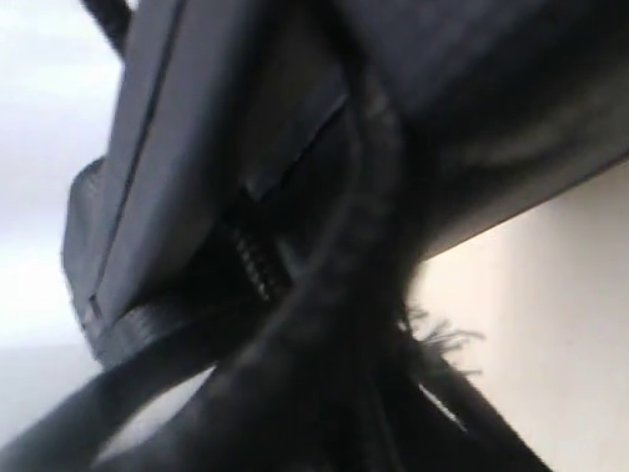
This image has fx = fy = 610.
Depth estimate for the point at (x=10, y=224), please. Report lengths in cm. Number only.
37.7
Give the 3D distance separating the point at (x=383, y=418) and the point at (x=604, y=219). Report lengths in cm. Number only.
22.6
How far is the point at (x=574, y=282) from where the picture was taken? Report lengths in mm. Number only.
290
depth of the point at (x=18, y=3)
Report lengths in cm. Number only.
34.8
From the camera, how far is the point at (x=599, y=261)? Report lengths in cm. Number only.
27.5
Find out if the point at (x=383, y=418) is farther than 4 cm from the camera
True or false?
true
